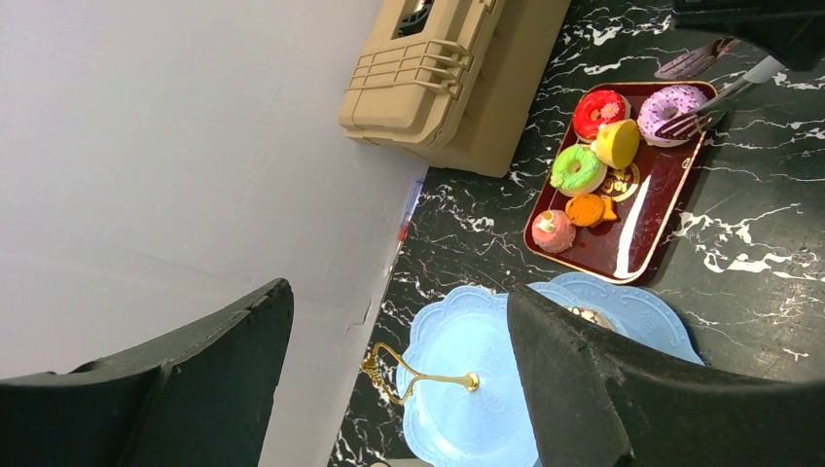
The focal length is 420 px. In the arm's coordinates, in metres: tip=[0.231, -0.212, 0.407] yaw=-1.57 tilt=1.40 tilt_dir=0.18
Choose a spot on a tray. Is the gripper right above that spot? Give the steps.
Tray: at (611, 252)
Spot straight below the gripper: (704, 378)
Offset right in the picture ≈ -0.057 m
Offset up in the picture ≈ 0.148 m
Picture right, in the arm's axes = (cos(yaw), sin(yaw)) = (cos(-1.57), sin(-1.57)) = (0.001, -1.000)
Picture up, in the arm's axes = (-sin(yaw), cos(yaw)) = (1.000, 0.001)
Move = offset right · picture right + offset up · picture up = -0.057 · (0.001, -1.000) + 0.148 · (1.000, 0.001) = (0.148, 0.057) m
Target = tip + move = (0.231, -0.212) + (0.148, 0.057) = (0.379, -0.155) m
Distance to move = √(0.148² + 0.057²) = 0.159 m
Lined up (within 0.02 m)? 0.159 ≥ 0.02, so no
